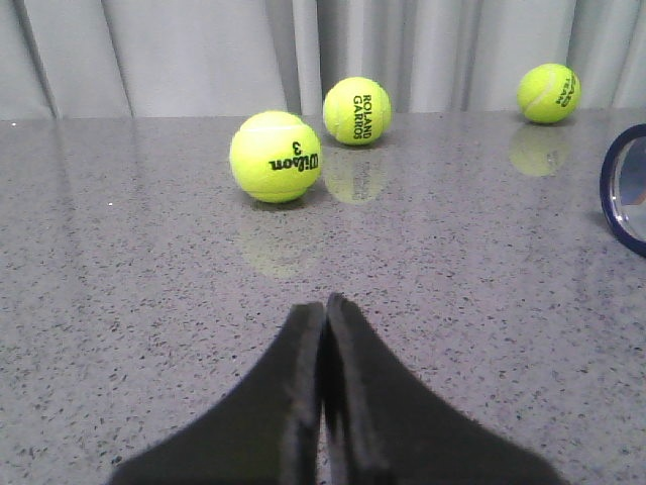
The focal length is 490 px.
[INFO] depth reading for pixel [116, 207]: 379mm
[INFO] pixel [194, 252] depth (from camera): 315mm
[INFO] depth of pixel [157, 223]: 352mm
